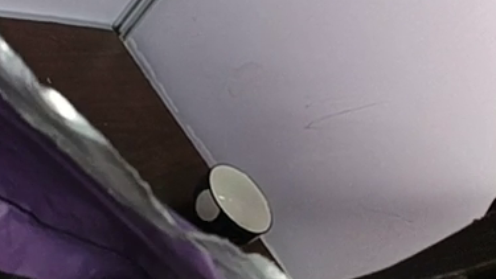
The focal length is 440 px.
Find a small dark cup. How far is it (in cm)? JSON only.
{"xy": [232, 209], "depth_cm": 56.3}
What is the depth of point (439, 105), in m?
0.588
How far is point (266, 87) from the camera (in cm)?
71.8
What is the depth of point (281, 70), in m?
0.702
